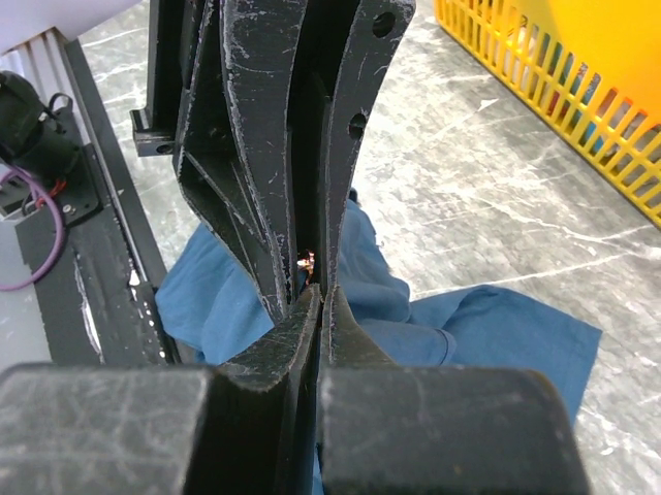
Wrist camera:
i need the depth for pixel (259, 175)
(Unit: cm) 12.7
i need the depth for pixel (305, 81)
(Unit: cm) 13.8
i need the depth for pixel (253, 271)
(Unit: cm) 16.3
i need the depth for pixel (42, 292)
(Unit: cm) 47.4
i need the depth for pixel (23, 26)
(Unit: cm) 64.9
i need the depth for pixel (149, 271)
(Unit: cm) 46.6
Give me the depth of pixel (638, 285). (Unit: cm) 37.0
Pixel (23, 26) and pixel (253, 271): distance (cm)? 77.0
